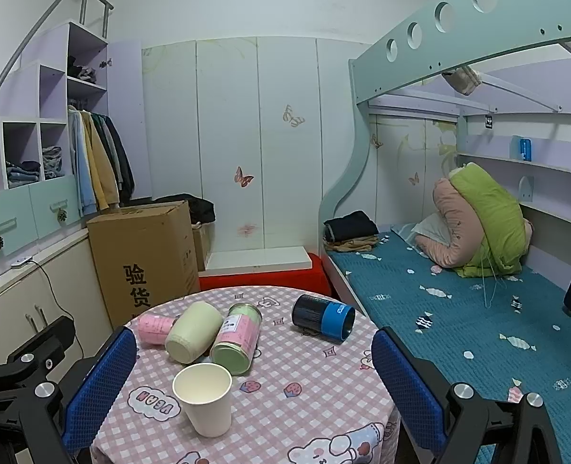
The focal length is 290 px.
The surface at [309, 260] appears at a camera distance of 179 cm.
Weighing the surface at [421, 266] against the surface at [196, 138] for camera distance, the nearer is the surface at [421, 266].
Along the camera's viewing axis, the surface at [226, 208] is 195 cm out.
The camera is separated from the surface at [99, 187] by 128 cm.
Between the surface at [121, 160] and the surface at [57, 59], the greater distance from the camera belongs to the surface at [121, 160].
Between the surface at [57, 59] and the surface at [421, 266], the distance is 230 cm.
